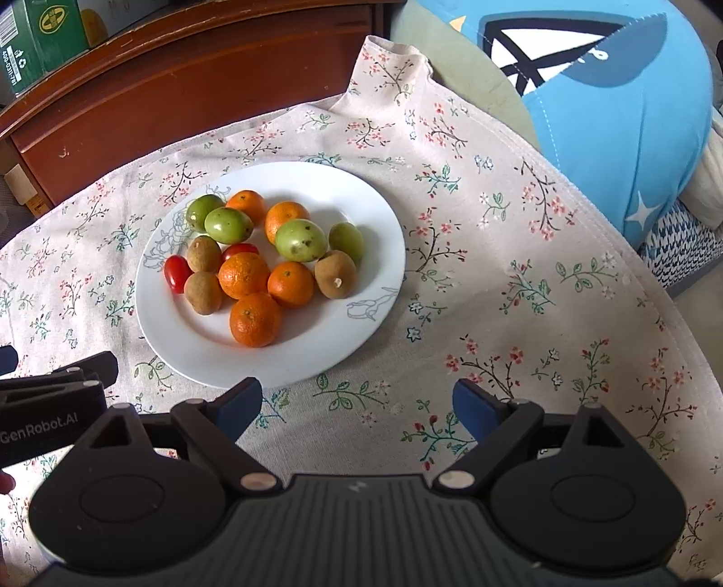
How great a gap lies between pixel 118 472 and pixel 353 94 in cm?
39.3

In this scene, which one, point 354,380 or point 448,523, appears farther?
point 354,380

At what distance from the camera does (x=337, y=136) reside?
318 millimetres

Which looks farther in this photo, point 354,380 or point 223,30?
point 223,30

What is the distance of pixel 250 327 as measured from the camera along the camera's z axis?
0.617 feet

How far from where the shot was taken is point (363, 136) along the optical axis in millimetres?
323

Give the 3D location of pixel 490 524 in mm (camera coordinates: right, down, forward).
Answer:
(22, 36, 43)

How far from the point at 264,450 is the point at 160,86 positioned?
0.348m

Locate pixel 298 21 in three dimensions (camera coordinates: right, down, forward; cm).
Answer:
(-5.8, -28.0, 24.4)

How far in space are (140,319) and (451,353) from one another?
0.703ft

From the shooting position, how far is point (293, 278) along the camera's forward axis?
0.668ft

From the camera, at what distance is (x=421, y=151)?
0.301m

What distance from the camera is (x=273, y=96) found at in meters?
0.315

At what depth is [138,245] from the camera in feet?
0.845

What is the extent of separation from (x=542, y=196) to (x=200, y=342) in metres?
0.242

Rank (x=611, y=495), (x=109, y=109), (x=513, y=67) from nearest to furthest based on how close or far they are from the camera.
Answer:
(x=611, y=495), (x=513, y=67), (x=109, y=109)

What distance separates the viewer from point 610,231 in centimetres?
15.1

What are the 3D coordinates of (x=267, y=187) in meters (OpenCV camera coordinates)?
(-0.078, -0.101, 0.275)

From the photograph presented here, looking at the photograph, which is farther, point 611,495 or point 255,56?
point 255,56

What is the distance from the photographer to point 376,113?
13.05 inches

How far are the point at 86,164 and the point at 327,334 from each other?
35.5cm

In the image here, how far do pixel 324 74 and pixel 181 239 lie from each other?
0.237 meters

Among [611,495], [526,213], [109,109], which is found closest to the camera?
[611,495]
